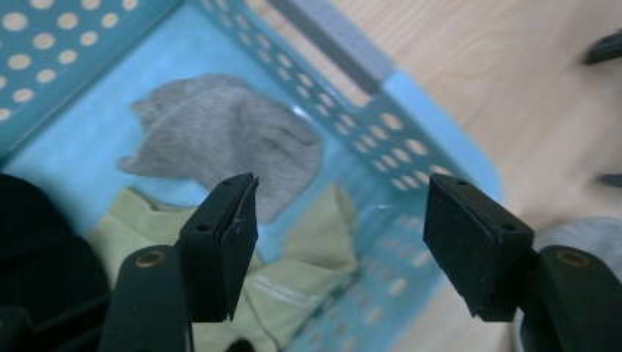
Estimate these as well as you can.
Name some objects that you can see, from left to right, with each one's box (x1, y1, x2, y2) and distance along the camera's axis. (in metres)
- blue plastic basket: [0, 0, 500, 352]; 0.176 m
- black cloth: [0, 175, 109, 326]; 0.155 m
- beige cloth: [87, 185, 356, 352]; 0.164 m
- gray cloth: [117, 75, 323, 223]; 0.162 m
- gray cloth: [513, 217, 622, 352]; 0.189 m

